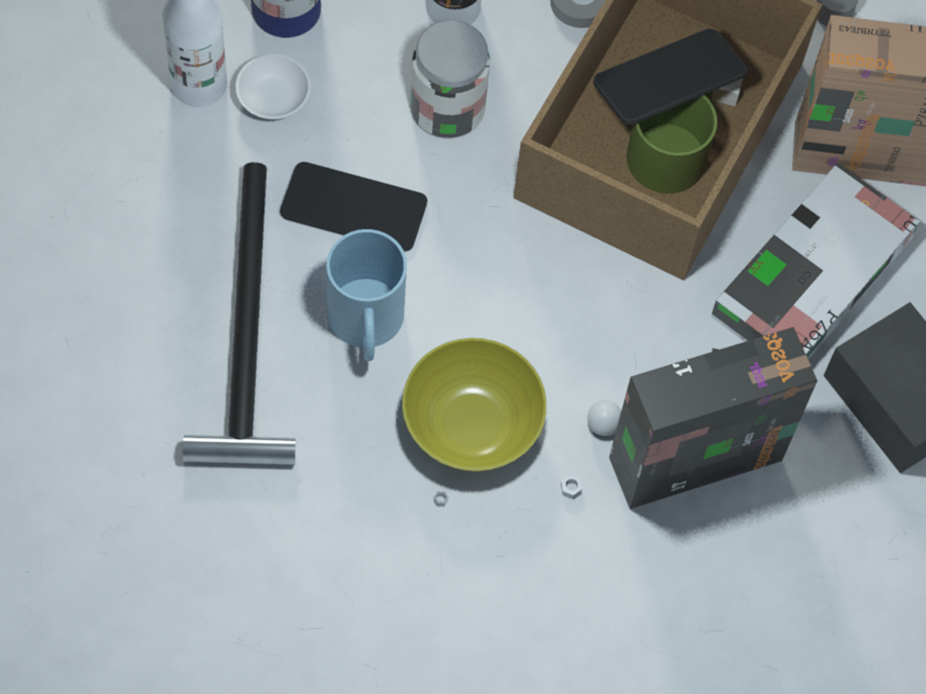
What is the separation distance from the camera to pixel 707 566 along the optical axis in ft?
7.772

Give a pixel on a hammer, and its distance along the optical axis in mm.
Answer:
(245, 347), 2417 mm

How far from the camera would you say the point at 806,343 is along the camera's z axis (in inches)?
95.71

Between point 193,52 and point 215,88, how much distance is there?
8.4 centimetres

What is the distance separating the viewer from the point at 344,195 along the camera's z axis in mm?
2514

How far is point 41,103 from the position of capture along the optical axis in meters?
2.553

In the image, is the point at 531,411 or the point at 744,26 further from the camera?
the point at 744,26

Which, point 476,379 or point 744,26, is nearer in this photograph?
point 476,379

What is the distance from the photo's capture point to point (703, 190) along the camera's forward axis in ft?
8.340

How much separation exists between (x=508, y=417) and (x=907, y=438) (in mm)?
395

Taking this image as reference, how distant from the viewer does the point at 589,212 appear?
2.476m

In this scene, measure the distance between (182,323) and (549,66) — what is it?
49.3 cm

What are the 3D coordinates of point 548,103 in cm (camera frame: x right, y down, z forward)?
(8.7, -24.7, 244.2)

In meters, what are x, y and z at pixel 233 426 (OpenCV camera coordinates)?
(-0.227, 0.079, 2.383)

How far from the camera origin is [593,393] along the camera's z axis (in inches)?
96.11

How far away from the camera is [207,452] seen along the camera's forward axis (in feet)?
7.774

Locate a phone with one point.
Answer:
(352, 203)

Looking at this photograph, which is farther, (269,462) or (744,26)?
(744,26)

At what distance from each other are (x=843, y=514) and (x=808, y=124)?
403 mm
